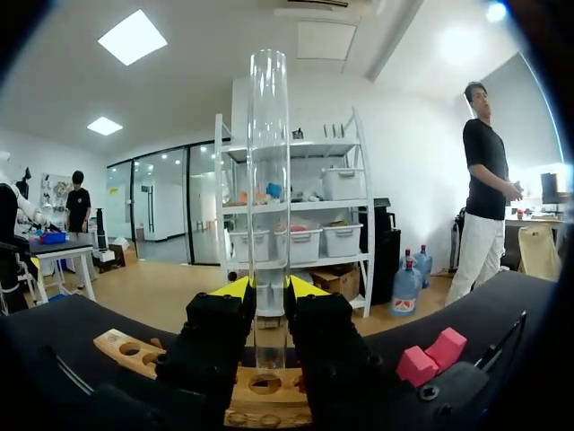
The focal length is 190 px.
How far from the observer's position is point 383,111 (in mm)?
1700

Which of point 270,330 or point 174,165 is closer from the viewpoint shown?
point 270,330

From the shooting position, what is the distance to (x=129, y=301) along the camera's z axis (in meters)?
1.552

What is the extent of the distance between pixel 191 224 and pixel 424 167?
3782 millimetres

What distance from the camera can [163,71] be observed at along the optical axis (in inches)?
62.39

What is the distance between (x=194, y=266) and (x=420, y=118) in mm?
4192

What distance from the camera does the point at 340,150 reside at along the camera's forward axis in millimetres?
1529

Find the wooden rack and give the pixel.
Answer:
[126, 353]

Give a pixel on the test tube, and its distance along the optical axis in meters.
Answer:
[267,180], 0.091 meters

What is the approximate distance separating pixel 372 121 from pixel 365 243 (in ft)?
4.325

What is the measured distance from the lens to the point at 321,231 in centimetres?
126.3

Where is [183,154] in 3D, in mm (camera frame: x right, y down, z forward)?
(-1815, -1069, 3329)

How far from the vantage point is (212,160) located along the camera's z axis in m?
3.294

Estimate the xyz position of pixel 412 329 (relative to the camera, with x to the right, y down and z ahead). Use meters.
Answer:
(0.217, 0.190, 0.195)

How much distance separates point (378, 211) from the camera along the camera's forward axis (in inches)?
65.19

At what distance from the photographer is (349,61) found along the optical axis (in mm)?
1510

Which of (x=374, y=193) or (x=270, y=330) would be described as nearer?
(x=270, y=330)

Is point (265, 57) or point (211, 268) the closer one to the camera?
point (265, 57)

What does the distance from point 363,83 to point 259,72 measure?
7.886ft
